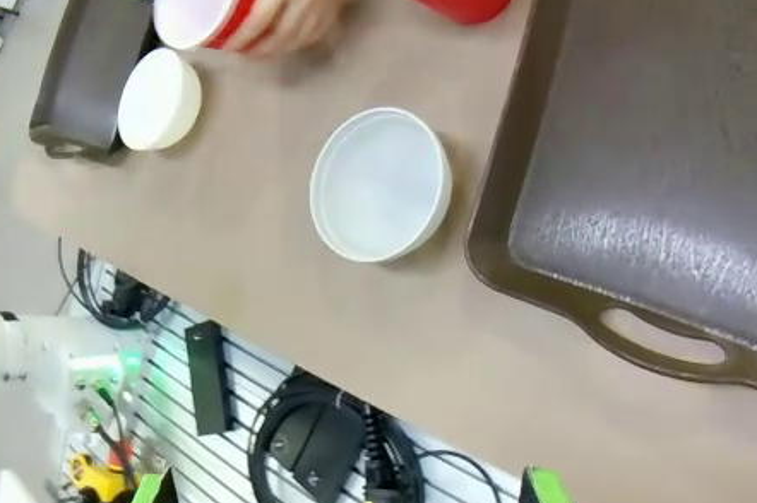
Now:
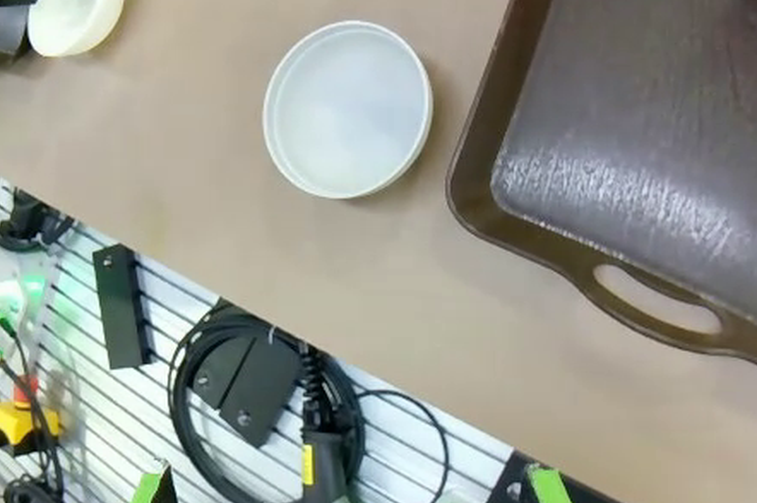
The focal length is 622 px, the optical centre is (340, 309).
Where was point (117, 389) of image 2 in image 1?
[204, 454]
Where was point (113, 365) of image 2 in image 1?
[200, 431]
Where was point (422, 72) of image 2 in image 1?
[437, 147]
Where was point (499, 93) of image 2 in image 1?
[509, 160]
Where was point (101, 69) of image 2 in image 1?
[183, 162]
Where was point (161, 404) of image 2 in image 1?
[242, 468]
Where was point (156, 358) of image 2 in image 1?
[239, 425]
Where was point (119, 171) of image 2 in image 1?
[198, 250]
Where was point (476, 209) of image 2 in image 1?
[492, 264]
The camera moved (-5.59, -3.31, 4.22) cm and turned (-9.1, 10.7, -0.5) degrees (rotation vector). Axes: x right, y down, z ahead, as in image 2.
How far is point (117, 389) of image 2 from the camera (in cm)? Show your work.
Same point in image 1: (204, 454)
Lens distortion: too large to triangulate
Estimated depth ~ 73.4 cm
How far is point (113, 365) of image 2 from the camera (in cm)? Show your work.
Same point in image 1: (200, 431)
Lens distortion: too large to triangulate
Estimated depth ~ 70.3 cm
